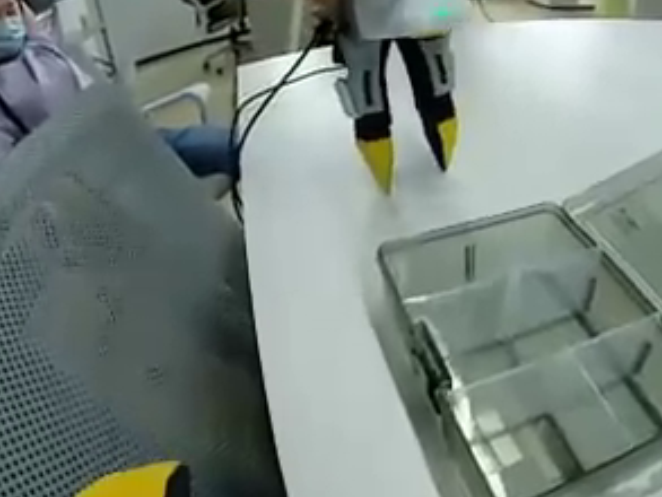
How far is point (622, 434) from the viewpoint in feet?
0.627

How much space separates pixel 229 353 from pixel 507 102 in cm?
41.5

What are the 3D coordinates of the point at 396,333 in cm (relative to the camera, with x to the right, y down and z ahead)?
(3.8, 5.0, 27.7)

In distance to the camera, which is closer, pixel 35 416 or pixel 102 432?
pixel 35 416

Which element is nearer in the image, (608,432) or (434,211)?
(608,432)

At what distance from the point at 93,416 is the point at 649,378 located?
272 mm

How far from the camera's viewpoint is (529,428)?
0.208 m

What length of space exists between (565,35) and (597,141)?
0.461 metres

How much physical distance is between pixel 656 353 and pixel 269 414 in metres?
0.206

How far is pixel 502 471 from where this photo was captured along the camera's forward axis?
0.641 feet

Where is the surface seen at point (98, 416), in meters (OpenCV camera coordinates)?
(-0.110, 0.074, 0.191)

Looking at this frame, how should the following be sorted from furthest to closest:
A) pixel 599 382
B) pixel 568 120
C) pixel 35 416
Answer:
1. pixel 568 120
2. pixel 599 382
3. pixel 35 416

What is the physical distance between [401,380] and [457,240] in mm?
88

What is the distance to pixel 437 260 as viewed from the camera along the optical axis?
0.909ft

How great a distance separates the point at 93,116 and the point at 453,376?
27.9cm

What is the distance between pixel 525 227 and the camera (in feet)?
0.898

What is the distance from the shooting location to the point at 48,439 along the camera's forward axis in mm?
163

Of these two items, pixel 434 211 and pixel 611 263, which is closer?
pixel 611 263

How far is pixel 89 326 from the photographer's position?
22.0cm

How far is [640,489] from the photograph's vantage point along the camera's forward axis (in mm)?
141

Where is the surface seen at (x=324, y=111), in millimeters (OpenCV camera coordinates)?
(-11, -162, 551)

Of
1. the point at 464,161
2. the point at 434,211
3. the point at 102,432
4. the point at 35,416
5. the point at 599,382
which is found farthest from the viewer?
the point at 464,161

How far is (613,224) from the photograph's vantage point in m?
0.257
